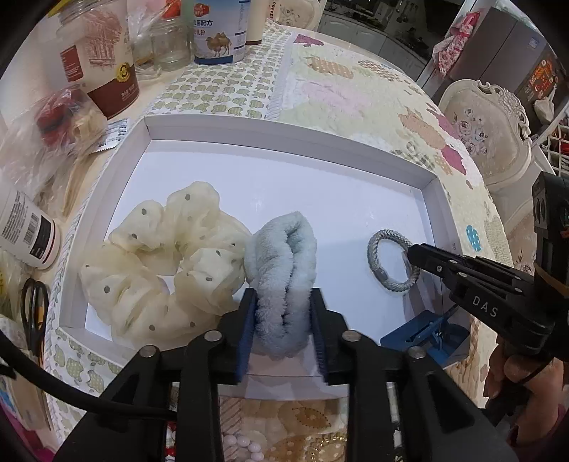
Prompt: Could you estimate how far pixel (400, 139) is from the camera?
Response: About 10.9 inches.

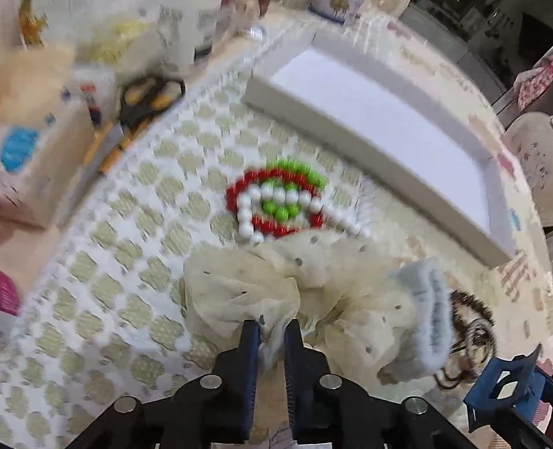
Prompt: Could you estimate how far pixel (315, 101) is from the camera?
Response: About 10.8 inches.

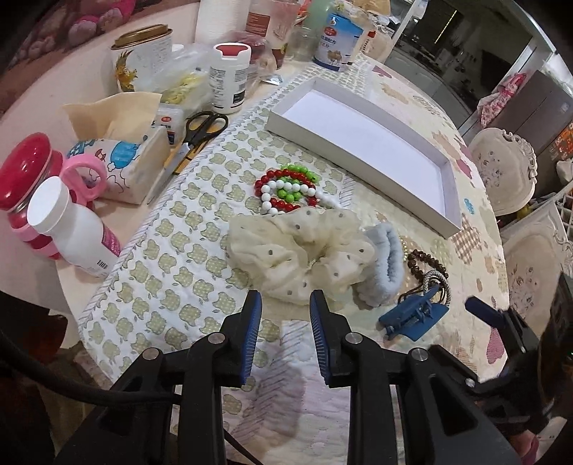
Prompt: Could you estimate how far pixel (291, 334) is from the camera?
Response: About 7.3 inches.

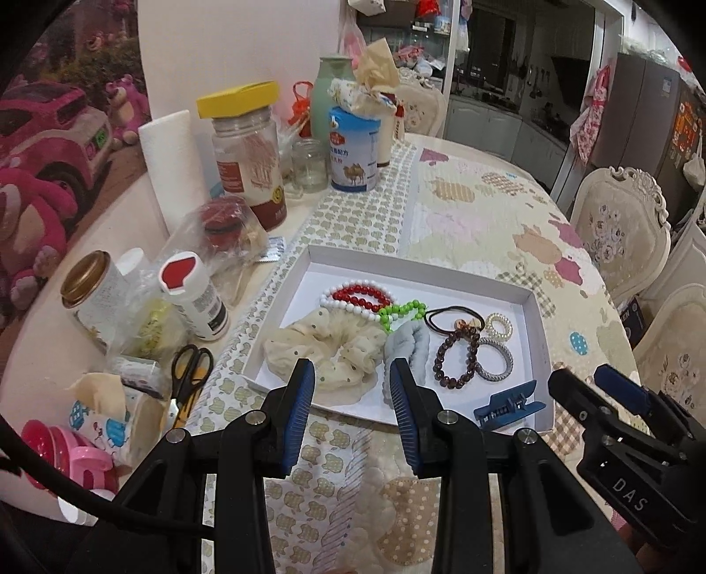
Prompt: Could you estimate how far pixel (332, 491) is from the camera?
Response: About 8.1 inches.

